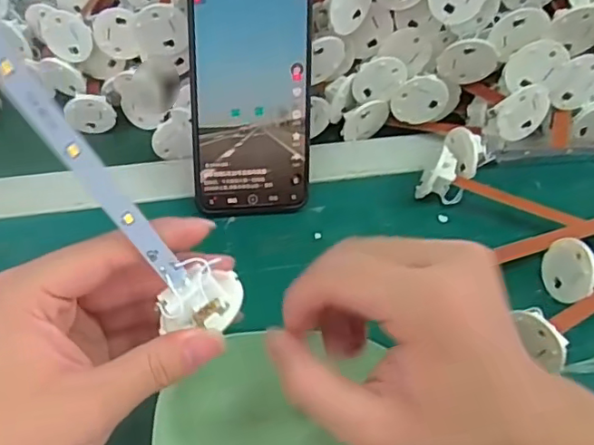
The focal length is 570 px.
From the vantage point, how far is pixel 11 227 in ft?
1.203

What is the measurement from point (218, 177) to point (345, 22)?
0.444 ft

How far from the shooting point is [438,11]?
423 millimetres

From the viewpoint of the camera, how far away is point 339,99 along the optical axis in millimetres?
438

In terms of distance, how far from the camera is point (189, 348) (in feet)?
0.704

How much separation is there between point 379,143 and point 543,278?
152 millimetres

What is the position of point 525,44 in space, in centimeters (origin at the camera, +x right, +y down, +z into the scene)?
(14.7, -11.8, 43.3)

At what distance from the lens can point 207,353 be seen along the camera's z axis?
21.5 centimetres

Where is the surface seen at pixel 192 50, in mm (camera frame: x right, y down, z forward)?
(-68, -106, 359)

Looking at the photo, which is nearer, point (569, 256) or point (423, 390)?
point (423, 390)

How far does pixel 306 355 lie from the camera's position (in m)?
0.232

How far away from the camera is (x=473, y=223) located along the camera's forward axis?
420 mm

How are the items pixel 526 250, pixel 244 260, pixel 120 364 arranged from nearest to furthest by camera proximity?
pixel 120 364, pixel 244 260, pixel 526 250

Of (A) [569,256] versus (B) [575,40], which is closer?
(A) [569,256]

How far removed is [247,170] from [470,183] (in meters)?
0.155

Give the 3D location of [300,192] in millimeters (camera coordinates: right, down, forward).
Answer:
(-1, -19, 397)

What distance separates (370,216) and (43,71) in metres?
0.272

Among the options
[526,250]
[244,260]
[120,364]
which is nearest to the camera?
[120,364]

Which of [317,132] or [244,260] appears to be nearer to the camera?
[244,260]

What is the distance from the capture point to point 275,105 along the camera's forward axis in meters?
0.381

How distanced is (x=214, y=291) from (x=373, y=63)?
0.261 m

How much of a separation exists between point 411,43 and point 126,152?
0.752 ft

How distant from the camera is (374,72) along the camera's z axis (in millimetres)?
438
